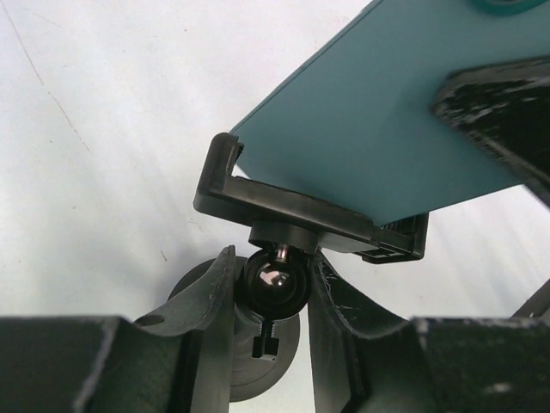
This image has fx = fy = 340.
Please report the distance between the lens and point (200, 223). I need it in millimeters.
306 millimeters
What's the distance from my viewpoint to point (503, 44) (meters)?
0.081 meters
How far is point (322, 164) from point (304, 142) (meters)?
0.011 meters
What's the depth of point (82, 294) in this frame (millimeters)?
251 millimeters
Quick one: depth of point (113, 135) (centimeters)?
30.2 centimeters
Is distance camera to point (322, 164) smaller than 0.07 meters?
no
